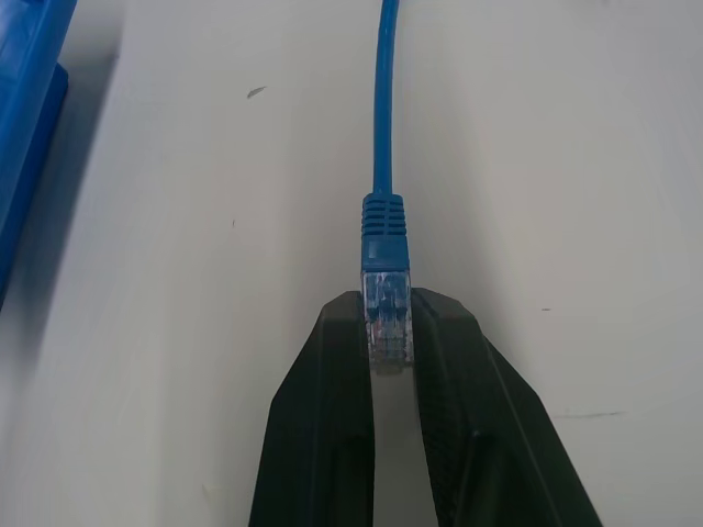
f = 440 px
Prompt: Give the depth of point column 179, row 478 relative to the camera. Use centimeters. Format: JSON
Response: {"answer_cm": 9.8}

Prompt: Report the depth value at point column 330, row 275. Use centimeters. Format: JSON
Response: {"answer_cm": 10.7}

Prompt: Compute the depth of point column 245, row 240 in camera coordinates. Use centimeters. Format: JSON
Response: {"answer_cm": 11.8}

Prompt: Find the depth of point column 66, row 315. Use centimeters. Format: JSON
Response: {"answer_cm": 12.4}

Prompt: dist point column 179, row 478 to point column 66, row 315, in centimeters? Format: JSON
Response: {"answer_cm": 6.1}

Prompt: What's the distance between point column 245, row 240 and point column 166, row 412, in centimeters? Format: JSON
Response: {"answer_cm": 4.7}

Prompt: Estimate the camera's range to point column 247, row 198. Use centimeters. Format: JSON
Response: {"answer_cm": 12.3}

